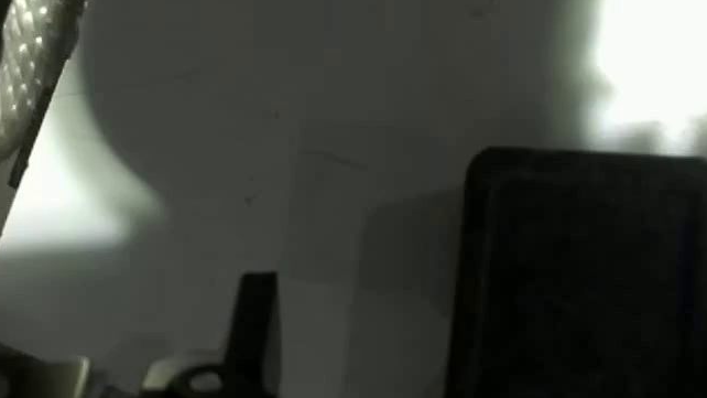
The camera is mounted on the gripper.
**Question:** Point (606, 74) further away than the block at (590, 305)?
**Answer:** yes

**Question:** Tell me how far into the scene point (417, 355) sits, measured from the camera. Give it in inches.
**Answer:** around 7 inches

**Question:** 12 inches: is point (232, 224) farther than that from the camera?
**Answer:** no

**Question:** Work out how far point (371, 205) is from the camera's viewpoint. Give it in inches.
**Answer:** around 8 inches

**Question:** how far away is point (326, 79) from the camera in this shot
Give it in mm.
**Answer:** around 211 millimeters

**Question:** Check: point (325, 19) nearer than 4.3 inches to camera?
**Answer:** no

